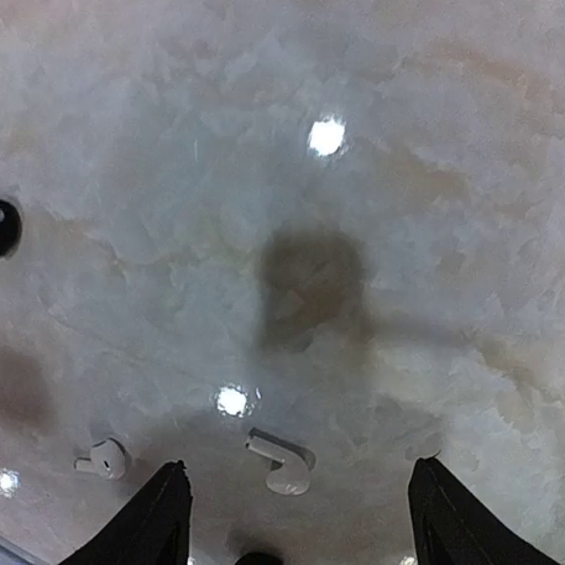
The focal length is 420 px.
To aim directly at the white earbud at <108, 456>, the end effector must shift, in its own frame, down.
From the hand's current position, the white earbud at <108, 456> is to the left.
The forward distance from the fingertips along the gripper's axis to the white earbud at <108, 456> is 4.8 cm.
